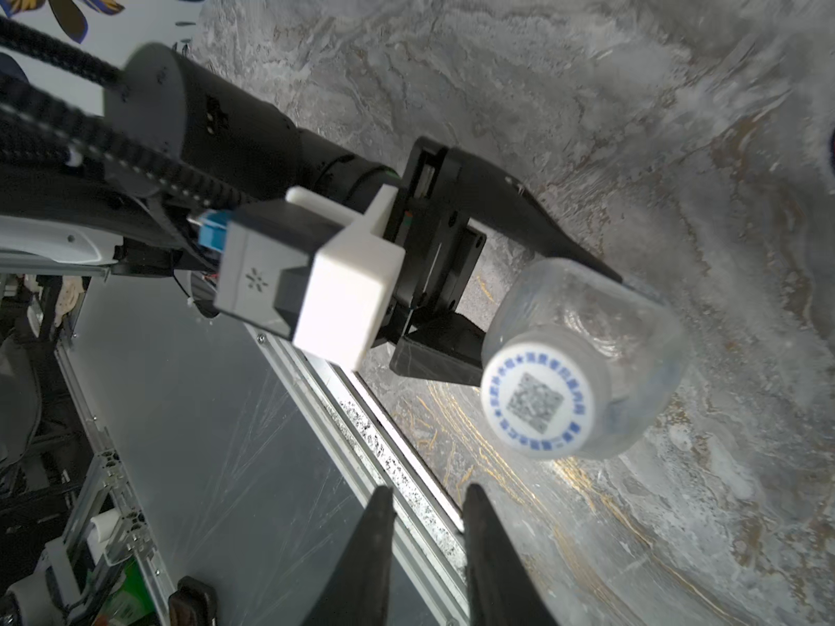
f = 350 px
Input: How far does the arm still need to advance before the fingertips are even with the whitish bottle cap in centimetres? Digits only.
Output: 0.7
Input: What is the two-direction offset between the gripper axis and the whitish bottle cap in centimetres?
Output: 2.8 right; 3.1 up
